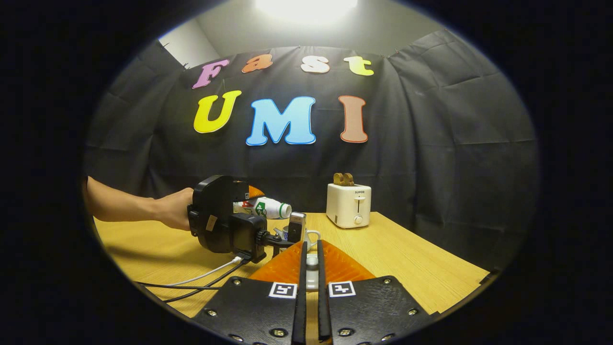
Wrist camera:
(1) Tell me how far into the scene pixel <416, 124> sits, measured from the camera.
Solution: About 555 millimeters.
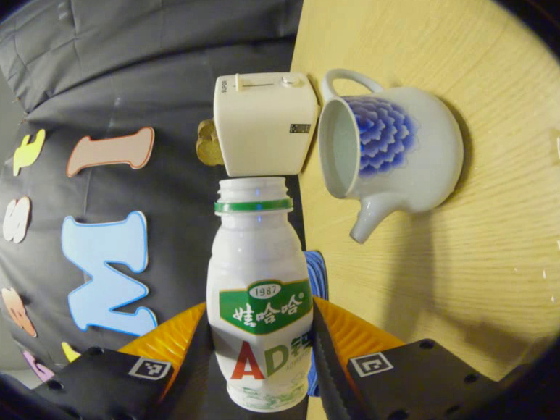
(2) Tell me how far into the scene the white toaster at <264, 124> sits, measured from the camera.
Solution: About 332 millimeters.
